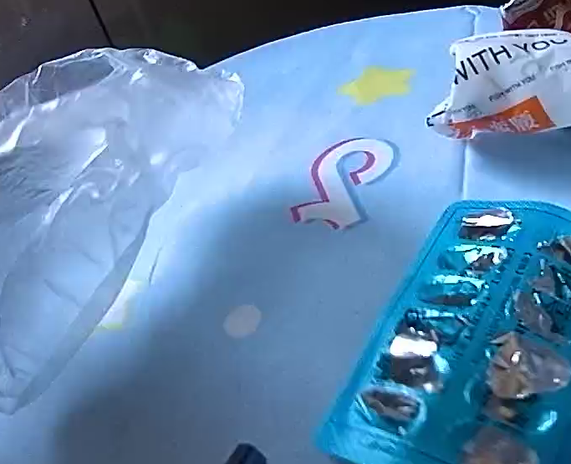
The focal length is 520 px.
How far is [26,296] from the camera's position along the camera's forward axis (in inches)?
5.13

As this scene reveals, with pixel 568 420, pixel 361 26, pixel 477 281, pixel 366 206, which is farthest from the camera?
pixel 361 26

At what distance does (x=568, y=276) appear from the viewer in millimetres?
124

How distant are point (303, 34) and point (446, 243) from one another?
0.226m

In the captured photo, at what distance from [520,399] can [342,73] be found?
0.682 feet

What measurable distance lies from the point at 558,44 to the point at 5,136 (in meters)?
0.173

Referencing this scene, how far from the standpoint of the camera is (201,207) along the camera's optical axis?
22.5 centimetres

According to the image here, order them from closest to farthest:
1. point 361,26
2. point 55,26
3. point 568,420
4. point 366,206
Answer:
point 568,420 → point 366,206 → point 361,26 → point 55,26

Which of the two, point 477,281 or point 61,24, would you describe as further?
point 61,24

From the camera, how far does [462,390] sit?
113 mm

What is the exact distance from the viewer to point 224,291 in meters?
0.184

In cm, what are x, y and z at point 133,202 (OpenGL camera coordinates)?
(-4.6, 1.0, -14.9)

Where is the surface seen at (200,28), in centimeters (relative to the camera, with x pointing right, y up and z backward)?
(-12.0, 25.6, -61.4)

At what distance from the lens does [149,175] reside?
5.96 inches

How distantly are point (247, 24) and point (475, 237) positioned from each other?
59.6cm

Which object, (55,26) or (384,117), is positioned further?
(55,26)

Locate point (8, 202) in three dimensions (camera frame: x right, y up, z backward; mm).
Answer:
(-80, 11, -131)

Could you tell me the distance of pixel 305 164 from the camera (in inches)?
8.68

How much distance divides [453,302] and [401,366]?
0.93 inches

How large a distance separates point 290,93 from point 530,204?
0.523 ft

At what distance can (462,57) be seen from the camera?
0.153 m

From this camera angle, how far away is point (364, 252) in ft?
0.566
